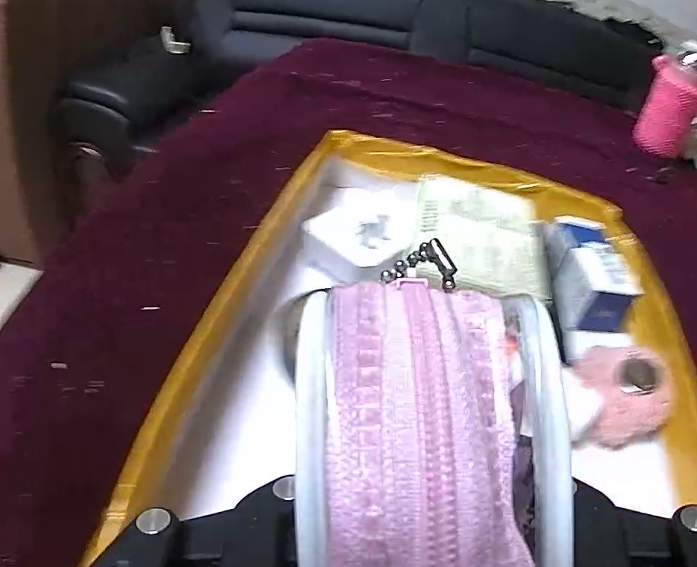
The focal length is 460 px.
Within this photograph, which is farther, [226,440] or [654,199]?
[654,199]

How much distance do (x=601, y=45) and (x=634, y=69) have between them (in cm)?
16.2

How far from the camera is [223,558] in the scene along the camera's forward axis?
6.5 cm

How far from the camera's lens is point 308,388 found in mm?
76

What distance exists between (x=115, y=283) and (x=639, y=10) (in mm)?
1980

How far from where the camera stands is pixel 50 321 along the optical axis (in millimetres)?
204

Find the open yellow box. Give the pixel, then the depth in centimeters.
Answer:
[232,286], 19.8 centimeters

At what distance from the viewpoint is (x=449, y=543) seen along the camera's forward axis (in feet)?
0.199

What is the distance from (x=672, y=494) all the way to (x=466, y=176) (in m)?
0.247

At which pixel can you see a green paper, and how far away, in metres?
[478,225], 0.242 metres

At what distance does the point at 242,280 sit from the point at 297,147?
205 millimetres

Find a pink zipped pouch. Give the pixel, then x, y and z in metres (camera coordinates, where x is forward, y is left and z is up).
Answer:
(426,413), at (0.070, -0.012, -0.021)

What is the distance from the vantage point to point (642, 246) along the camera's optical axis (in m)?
0.343

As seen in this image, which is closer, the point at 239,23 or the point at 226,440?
the point at 226,440

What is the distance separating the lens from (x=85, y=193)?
1.219 meters

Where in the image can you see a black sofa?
[352,10]

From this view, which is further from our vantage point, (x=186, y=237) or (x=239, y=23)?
(x=239, y=23)

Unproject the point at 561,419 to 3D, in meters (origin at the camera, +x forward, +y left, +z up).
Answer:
(0.070, -0.036, -0.024)

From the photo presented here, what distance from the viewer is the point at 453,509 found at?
2.48 inches

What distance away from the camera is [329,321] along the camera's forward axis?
8.3cm

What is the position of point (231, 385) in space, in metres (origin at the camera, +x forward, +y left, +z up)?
(0.197, 0.053, -0.045)
